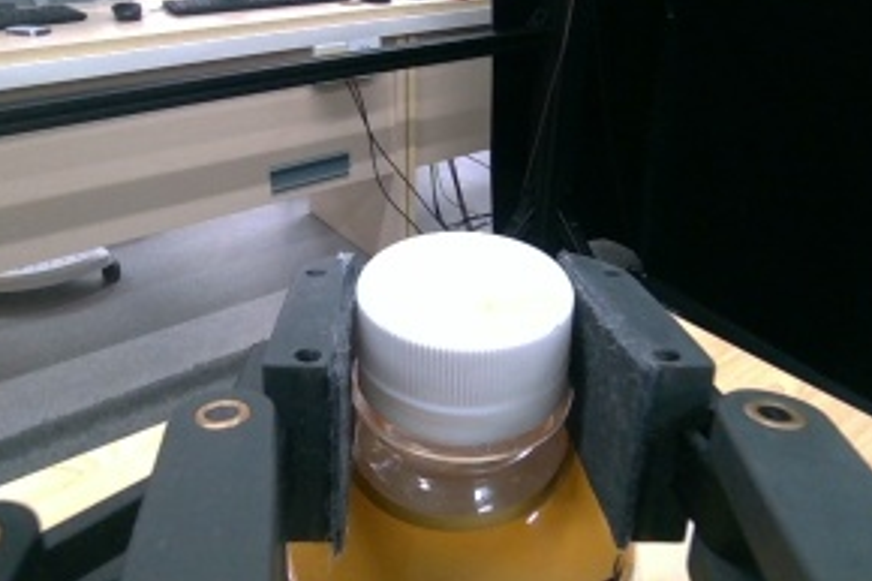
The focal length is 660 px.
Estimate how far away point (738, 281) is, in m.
1.463
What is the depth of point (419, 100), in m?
1.677
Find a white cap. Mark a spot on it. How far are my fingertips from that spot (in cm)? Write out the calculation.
Where the fingertips would meet: pixel (444, 314), depth: about 11.4 cm
White cap: pixel (464, 293), depth: about 9.0 cm
Forward = object depth - fingertip depth = 9.0 - 11.4 = -2.4 cm
Right of the fingertips: about 0.1 cm
Down from the fingertips: about -0.4 cm
Total distance = sqrt(forward^2 + right^2 + down^2) = sqrt((-2.4)^2 + 0.1^2 + (-0.4)^2) = 2.4 cm
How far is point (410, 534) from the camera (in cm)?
8.9
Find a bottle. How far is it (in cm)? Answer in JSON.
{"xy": [482, 552], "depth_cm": 8.7}
